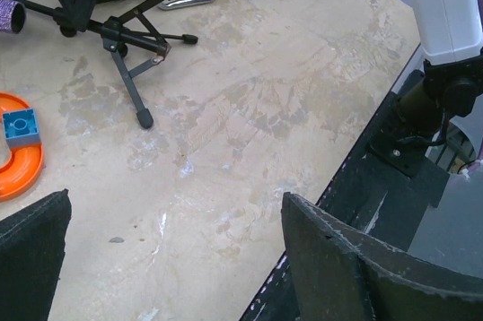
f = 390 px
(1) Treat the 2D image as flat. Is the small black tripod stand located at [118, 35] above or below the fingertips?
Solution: above
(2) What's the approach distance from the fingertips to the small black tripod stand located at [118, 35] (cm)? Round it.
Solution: 31
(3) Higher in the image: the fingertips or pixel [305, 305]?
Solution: the fingertips
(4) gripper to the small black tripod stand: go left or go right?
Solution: left
